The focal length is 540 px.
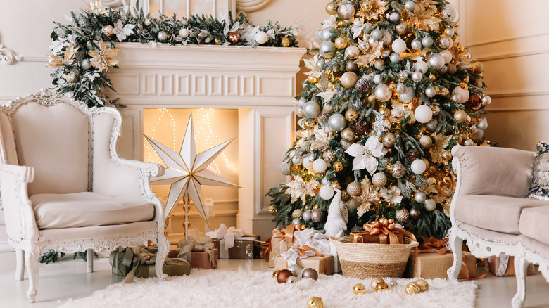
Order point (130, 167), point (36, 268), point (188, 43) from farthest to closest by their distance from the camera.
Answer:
1. point (188, 43)
2. point (130, 167)
3. point (36, 268)

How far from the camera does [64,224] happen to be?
2.77 meters

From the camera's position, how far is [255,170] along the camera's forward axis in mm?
4195

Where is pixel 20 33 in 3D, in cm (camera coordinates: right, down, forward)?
(-189, -90, 402)

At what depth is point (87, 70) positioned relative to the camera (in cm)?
376

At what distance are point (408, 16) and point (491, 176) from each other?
50.4 inches

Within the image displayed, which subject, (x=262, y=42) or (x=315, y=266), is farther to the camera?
(x=262, y=42)

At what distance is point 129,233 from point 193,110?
1.83 metres

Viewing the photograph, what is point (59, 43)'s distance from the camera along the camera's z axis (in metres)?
3.75

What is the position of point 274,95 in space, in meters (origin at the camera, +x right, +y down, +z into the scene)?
(0.00, -0.46, 4.23)

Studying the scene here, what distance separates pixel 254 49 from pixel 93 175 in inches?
59.7

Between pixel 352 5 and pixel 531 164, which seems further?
pixel 352 5

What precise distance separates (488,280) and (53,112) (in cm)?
282

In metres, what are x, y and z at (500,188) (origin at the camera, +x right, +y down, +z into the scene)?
(1.25, 0.19, 2.99)

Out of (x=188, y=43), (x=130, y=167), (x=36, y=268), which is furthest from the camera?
(x=188, y=43)

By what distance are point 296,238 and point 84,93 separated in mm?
1759

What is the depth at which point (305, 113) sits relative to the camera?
3.77 metres

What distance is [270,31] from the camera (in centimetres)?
410

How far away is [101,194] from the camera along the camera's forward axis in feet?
11.0

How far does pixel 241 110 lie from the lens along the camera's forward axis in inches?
178

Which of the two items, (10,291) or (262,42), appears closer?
(10,291)

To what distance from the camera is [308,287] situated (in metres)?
2.86

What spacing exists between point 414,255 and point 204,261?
129 cm
